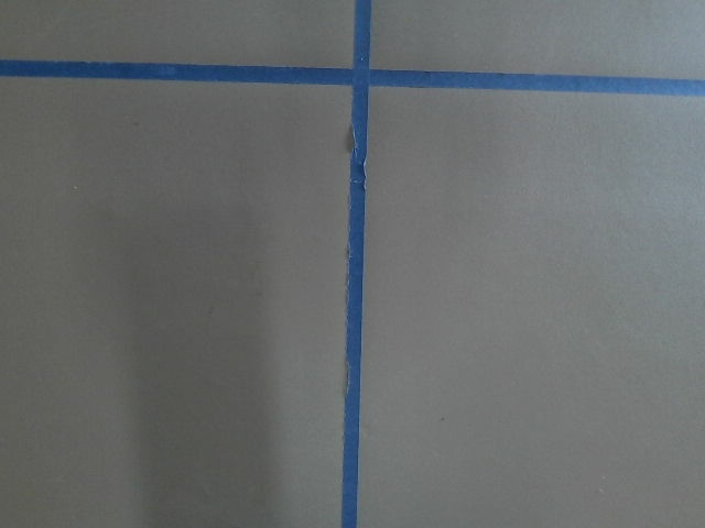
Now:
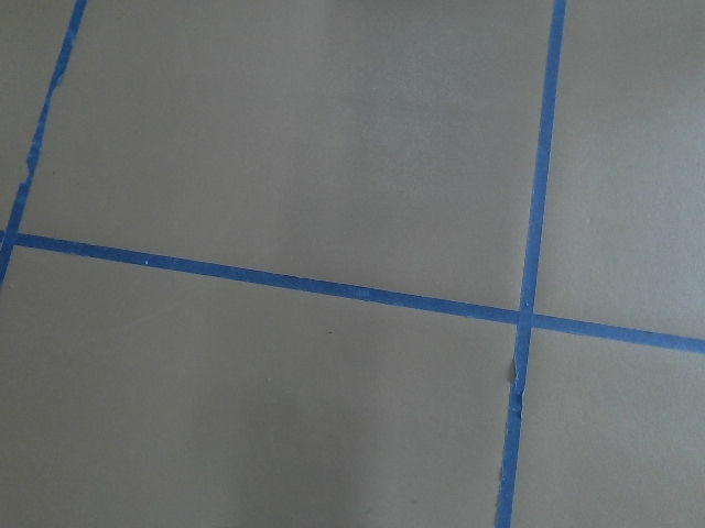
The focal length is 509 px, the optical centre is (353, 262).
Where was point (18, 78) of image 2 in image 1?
out of view
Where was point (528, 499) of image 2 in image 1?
[379, 273]
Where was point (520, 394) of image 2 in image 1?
[361, 164]
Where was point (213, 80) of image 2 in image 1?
out of view
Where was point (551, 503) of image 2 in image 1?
[403, 273]
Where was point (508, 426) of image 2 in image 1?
[351, 200]
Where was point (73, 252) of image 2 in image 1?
out of view
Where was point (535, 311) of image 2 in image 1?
[372, 66]
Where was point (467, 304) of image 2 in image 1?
[292, 68]
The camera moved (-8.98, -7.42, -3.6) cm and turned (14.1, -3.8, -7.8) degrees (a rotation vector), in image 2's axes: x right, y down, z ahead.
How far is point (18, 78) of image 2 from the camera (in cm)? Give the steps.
Match in image 1: out of view, so can't triangulate
Depth ≈ 42.5 cm
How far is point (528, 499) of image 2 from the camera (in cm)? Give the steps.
Match in image 1: (379, 273)
Lens distortion: small
Without the rotation = (379, 273) rotated by (-14.1, 3.8, 7.8) degrees = (404, 408)
Parallax in x = 404 - 528 = -124 px
Pixels from centre = 404 - 353 = 51 px
Depth = (focal length * move right - pixels from centre * move ahead) / parallax = (509 * (-8.98) - 51 * (-3.6)) / (-124) = (-4570.82 - (-183.6)) / (-124) = -4387.22 / (-124) = 35.4 cm
